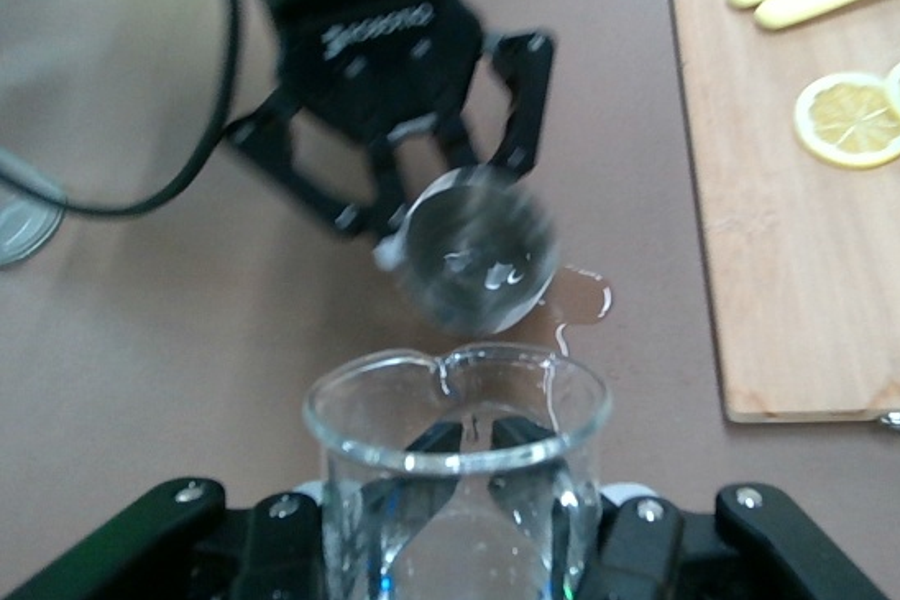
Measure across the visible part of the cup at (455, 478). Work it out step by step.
Actual size ≈ 4.9 cm
Edges: (326, 478), (596, 478)
Size in the image = 596 − 326 = 270 px
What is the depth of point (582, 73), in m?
0.410
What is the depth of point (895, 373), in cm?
26.2
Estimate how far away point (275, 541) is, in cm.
10.1
